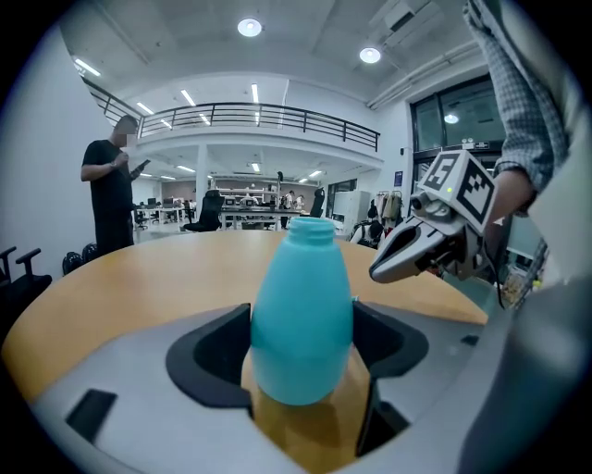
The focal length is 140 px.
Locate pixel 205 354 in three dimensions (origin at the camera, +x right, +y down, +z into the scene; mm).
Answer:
(-36, 46, 39)

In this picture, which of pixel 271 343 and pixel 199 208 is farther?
pixel 199 208

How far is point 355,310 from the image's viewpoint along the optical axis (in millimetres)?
72

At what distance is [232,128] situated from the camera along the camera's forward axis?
254.4cm

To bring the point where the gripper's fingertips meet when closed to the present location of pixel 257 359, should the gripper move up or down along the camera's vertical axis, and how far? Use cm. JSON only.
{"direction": "down", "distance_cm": 2.3}

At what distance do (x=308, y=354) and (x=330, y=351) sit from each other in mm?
12

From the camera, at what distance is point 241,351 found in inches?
2.51

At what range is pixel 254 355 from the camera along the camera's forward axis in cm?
7.0

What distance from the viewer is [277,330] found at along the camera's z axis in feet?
0.205

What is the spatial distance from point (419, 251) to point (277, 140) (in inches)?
144.23

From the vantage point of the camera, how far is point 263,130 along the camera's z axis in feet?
8.849

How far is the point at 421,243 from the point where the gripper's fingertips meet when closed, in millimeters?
140

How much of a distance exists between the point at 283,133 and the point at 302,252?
3.656 m

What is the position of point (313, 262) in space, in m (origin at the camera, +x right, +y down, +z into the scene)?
(0.007, 0.012, 0.065)

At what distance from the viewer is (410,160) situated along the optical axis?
242.3 cm

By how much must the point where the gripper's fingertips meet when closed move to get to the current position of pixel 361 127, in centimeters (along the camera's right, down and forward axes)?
(166.9, -295.0, 283.4)

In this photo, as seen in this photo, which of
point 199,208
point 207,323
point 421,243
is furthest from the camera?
point 199,208

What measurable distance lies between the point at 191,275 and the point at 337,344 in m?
0.304

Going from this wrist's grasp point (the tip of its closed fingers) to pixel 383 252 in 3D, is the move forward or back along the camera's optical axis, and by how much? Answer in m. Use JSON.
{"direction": "forward", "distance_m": 0.068}

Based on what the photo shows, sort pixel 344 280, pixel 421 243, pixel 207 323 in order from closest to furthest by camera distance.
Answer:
pixel 207 323 < pixel 344 280 < pixel 421 243

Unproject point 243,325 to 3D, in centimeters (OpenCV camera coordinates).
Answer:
(-3.0, 4.9, 6.7)

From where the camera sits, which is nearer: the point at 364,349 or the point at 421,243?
the point at 364,349

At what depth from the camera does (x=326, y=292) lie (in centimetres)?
6.4

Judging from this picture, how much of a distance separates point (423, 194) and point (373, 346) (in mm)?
184

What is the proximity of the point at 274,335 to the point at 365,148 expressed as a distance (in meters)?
4.397

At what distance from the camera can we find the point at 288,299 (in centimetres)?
6.4
